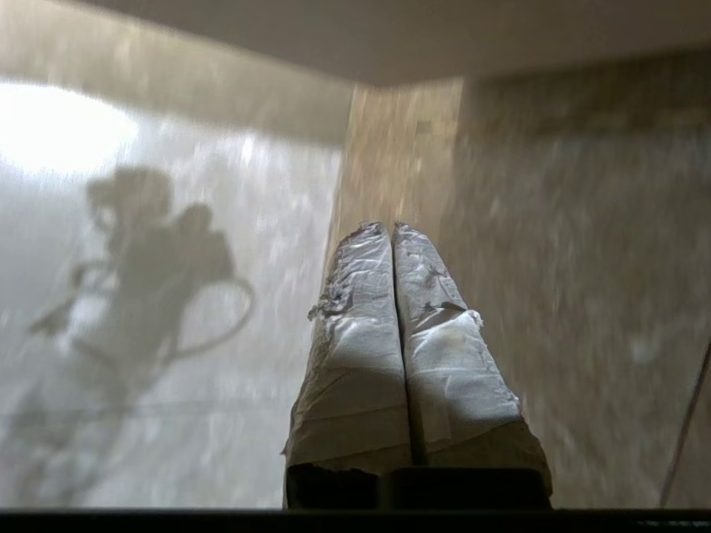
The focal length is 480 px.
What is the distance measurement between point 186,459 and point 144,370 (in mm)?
136

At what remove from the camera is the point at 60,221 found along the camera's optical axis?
0.450 metres

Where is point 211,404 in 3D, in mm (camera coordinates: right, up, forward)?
(-174, -167, 576)

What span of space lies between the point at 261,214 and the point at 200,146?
0.329 feet

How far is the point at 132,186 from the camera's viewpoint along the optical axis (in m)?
0.474

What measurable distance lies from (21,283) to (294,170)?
0.299 meters

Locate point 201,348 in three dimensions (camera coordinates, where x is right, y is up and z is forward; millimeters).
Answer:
(-178, -94, 551)

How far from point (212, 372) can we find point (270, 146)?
273 mm

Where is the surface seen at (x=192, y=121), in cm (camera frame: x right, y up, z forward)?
(-16.7, 14.9, 48.9)

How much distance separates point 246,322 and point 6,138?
0.298 m

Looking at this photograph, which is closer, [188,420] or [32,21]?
[32,21]

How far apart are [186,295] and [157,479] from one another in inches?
9.14

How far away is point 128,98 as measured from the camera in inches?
17.93

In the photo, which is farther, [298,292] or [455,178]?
[298,292]

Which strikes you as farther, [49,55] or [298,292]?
[298,292]

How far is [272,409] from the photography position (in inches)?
24.67

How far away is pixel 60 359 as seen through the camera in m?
0.478

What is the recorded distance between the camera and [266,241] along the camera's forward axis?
0.564 metres

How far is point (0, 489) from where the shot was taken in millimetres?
477

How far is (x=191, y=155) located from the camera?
0.497 metres

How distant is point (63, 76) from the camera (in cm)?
42.6
